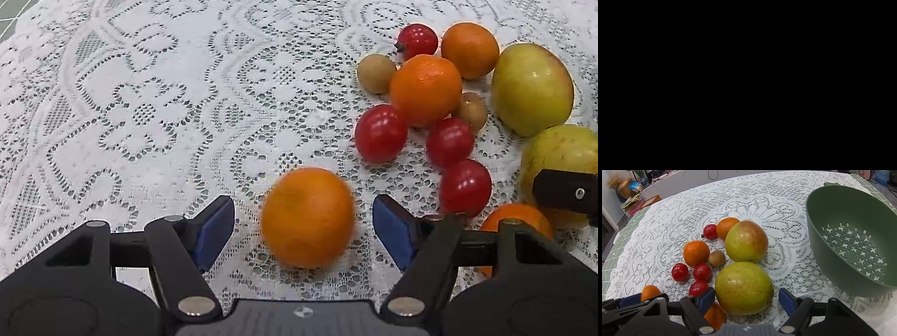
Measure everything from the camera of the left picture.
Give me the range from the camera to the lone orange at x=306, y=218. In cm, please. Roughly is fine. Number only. 14
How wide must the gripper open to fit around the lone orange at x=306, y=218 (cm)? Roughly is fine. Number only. 4
